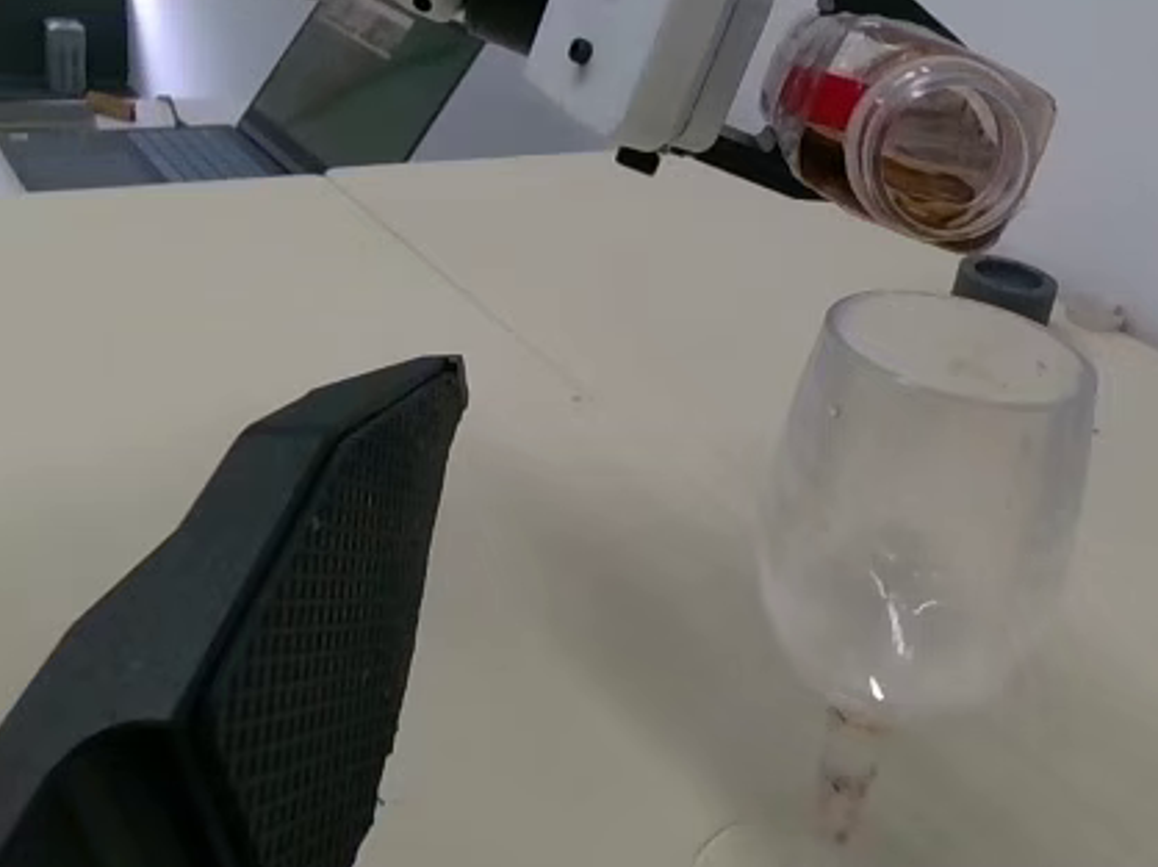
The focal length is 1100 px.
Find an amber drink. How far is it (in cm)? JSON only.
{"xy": [934, 170], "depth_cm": 23.8}
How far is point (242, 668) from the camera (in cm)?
6.0
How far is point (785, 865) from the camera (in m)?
0.300
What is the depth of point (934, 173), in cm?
23.8
